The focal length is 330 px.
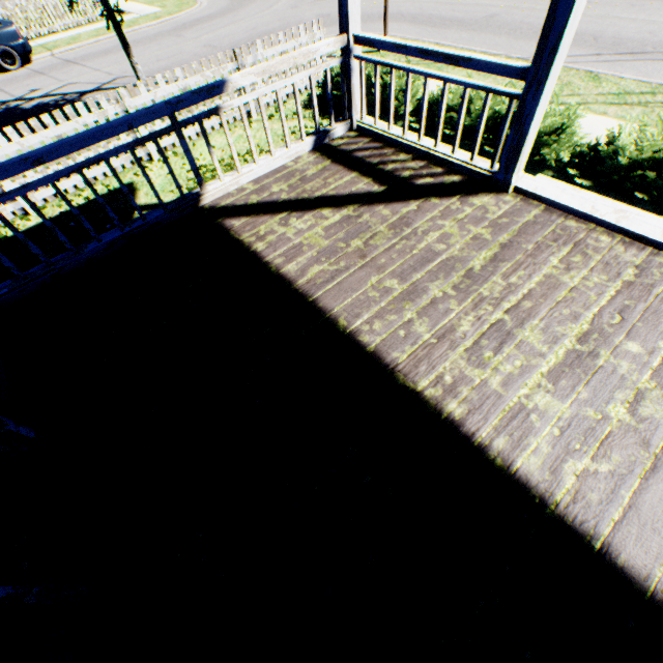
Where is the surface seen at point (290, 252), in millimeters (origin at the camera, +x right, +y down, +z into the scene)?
(-425, -823, 3443)

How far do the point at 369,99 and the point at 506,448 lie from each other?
7.35m

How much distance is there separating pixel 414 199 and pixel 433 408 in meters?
2.52

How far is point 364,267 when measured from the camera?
3.21 metres

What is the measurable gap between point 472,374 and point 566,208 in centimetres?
224

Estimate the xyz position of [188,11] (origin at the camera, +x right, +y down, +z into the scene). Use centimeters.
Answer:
(-676, -1506, 1562)

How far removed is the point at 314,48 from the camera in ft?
12.8

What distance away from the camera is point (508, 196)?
12.0 ft

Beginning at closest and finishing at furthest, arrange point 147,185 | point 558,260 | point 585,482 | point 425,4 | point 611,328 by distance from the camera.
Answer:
1. point 585,482
2. point 611,328
3. point 558,260
4. point 147,185
5. point 425,4

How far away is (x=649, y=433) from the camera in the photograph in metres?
2.09

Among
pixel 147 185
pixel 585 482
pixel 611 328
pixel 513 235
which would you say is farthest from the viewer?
pixel 147 185

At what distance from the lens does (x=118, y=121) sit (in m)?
3.13

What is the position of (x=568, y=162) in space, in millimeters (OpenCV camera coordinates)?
(3710, -2654, 5195)

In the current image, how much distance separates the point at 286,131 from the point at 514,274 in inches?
131

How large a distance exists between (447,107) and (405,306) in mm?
5097

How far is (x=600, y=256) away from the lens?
300 centimetres

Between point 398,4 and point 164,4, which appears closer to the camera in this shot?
point 398,4

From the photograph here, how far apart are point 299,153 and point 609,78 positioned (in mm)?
7495

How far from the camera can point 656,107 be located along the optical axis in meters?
6.21

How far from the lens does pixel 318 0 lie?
14633 mm

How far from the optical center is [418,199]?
3768mm

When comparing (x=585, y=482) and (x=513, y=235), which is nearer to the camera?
(x=585, y=482)

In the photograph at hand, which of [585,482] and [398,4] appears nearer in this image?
[585,482]
